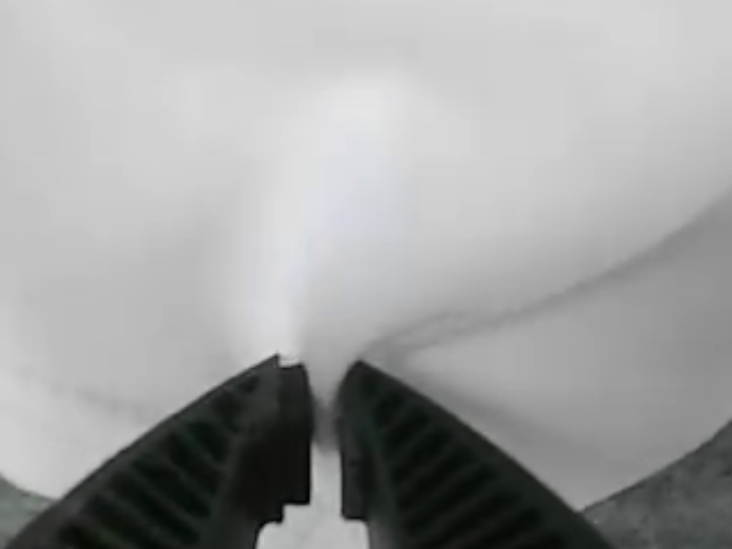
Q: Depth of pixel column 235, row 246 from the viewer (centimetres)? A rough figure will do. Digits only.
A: 12
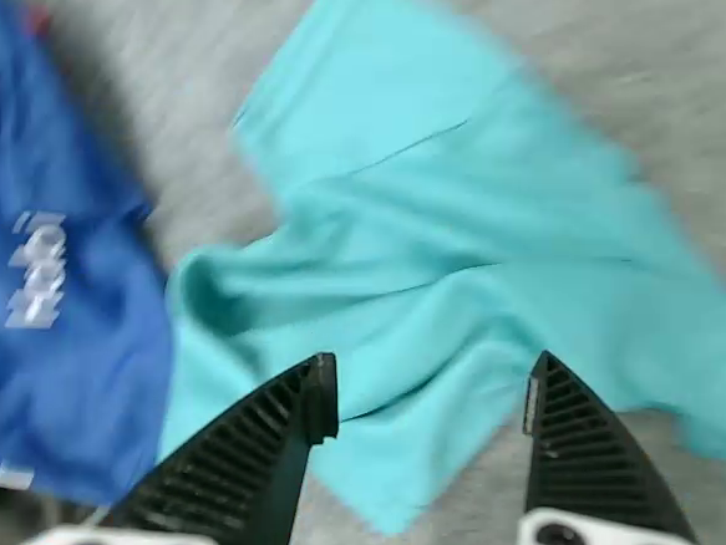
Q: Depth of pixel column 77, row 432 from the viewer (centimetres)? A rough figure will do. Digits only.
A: 28
